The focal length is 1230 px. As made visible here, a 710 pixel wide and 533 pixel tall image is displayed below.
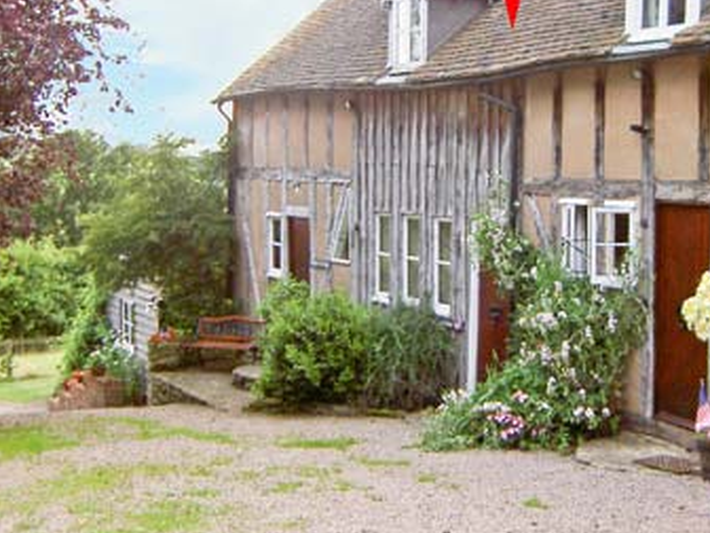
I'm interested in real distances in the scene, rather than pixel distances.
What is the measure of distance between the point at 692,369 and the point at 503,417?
207 cm

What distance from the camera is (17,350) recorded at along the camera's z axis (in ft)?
111

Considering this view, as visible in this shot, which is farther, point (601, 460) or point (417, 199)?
point (417, 199)

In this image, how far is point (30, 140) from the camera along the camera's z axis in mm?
14912

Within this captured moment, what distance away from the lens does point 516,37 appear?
48.4 ft

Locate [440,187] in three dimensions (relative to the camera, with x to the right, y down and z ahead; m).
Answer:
(1.13, -1.05, 16.20)

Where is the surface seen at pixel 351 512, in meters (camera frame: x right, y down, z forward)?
(-0.02, 1.89, 9.59)

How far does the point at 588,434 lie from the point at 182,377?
9.26 meters

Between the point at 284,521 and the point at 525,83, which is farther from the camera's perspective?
the point at 525,83

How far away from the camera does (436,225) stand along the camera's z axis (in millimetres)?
16365

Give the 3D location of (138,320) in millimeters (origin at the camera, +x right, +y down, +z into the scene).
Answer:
(-4465, 1105, 26093)

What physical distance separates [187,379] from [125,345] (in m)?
6.72

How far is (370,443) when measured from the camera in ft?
44.5

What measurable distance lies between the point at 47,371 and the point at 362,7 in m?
15.6

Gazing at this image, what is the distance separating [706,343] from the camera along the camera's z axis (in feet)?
38.3

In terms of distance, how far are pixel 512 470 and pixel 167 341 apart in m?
11.0

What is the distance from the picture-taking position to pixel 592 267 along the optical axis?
13.1m

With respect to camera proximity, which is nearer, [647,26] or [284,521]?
[284,521]

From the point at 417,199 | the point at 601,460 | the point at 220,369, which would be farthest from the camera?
the point at 220,369

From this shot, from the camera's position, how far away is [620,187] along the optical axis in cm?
1256

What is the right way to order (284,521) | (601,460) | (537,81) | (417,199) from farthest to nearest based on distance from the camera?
(417,199) → (537,81) → (601,460) → (284,521)

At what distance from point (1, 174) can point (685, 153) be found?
7.96 meters

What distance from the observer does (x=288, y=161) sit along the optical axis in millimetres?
20553
